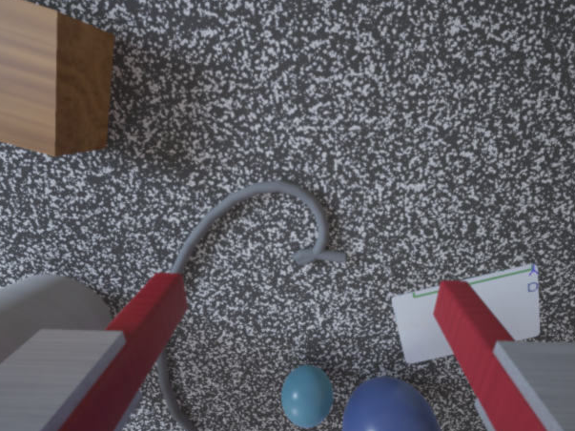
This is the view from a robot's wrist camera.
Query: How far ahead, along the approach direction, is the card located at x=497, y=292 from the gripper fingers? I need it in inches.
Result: approximately 2.1 in
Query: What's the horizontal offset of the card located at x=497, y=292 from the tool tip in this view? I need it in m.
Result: right by 0.111 m
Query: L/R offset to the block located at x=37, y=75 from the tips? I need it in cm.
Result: left by 10.2 cm
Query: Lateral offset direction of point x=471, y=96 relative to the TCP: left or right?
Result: right
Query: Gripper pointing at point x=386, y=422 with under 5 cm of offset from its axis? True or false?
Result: false
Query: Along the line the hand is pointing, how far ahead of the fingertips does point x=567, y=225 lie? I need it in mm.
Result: approximately 58 mm
